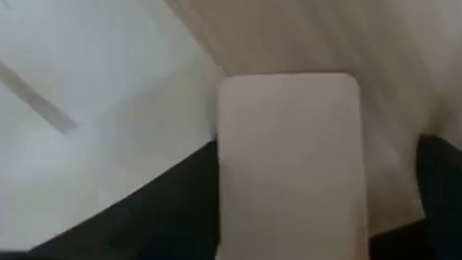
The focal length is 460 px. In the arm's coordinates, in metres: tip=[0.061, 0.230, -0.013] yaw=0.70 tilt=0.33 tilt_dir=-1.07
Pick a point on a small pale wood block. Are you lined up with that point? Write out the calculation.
Small pale wood block: pixel (292, 164)
Where the gripper would land: (326, 163)
Error right in the picture ≈ -0.007 m
Error up in the picture ≈ 0.013 m
Picture right, in the arm's axes = (cos(yaw), sin(yaw)) = (cos(0.70), sin(0.70)) = (0.765, 0.644)
Picture up, in the arm's axes = (-sin(yaw), cos(yaw)) = (-0.644, 0.765)
Move = error right × picture right + error up × picture up = -0.007 × (0.765, 0.644) + 0.013 × (-0.644, 0.765) = (-0.014, 0.005) m
Target = tip + move = (0.061, 0.230) + (-0.014, 0.005) = (0.047, 0.235) m
Distance to move = √((-0.014)² + 0.005²) = 0.015 m
Lined up (within 0.02 m)? 0.015 < 0.02, so yes
